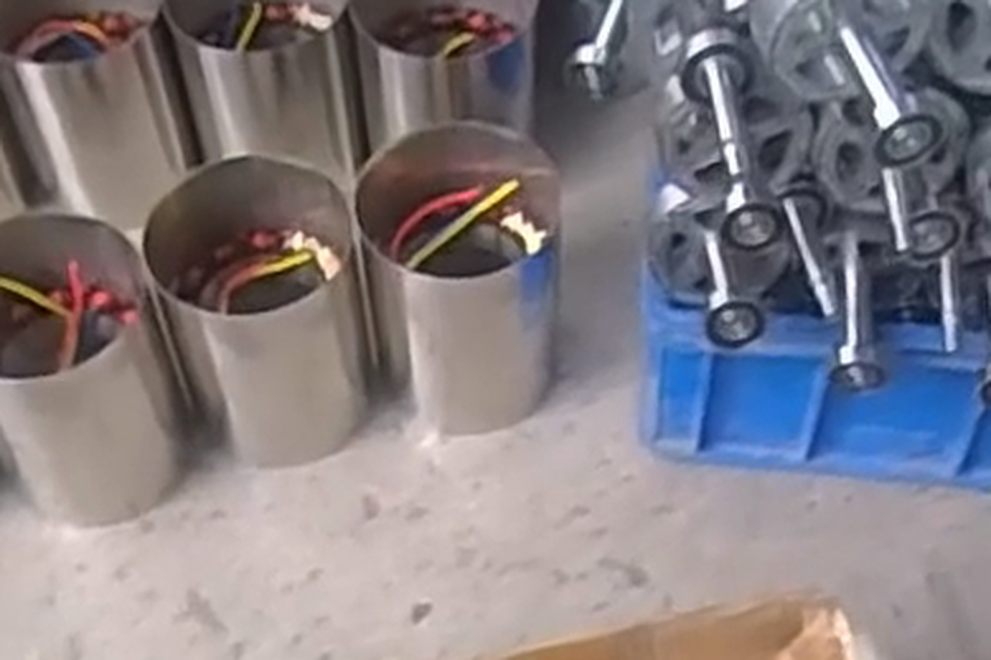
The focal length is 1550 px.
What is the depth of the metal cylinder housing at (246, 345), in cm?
96.8
